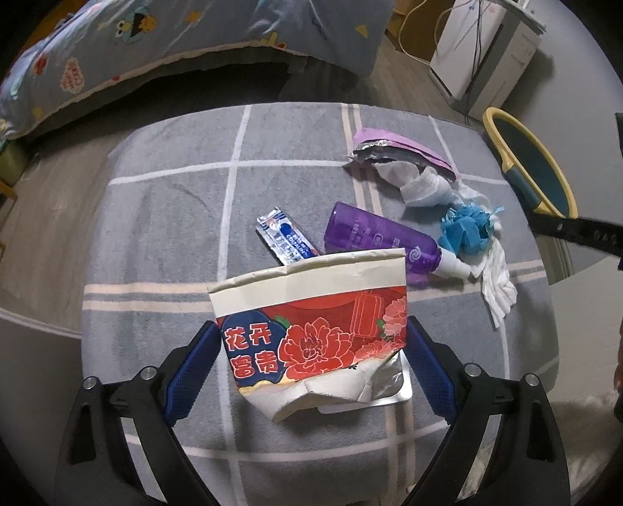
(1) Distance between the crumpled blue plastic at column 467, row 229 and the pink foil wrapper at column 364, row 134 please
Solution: Close to 13.5 centimeters.
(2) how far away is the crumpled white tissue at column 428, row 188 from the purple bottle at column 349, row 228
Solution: It comes to 8.6 centimeters.
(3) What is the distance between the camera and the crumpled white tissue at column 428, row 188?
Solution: Close to 18.3 centimeters.
